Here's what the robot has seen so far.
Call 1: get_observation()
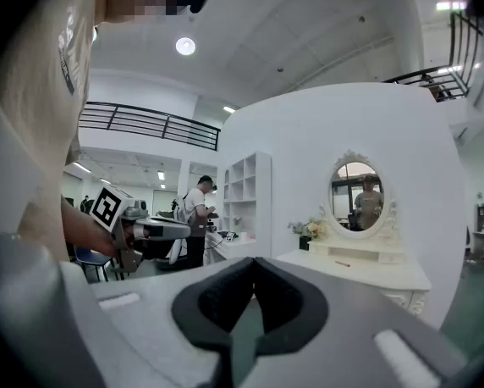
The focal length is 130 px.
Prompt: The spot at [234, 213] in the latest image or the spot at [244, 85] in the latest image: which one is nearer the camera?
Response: the spot at [234, 213] in the latest image

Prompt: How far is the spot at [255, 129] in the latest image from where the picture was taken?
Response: 222 cm

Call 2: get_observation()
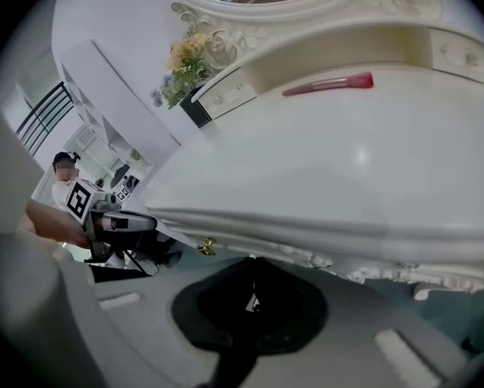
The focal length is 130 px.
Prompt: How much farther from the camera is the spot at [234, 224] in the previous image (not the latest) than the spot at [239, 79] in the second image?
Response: 187 cm

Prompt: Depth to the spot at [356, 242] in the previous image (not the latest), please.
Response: 77 cm

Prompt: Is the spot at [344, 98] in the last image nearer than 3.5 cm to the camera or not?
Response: nope

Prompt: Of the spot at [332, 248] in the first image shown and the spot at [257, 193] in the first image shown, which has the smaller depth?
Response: the spot at [332, 248] in the first image shown

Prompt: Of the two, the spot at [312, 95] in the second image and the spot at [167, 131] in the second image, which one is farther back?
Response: the spot at [167, 131] in the second image

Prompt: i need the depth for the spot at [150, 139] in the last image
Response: 75 cm

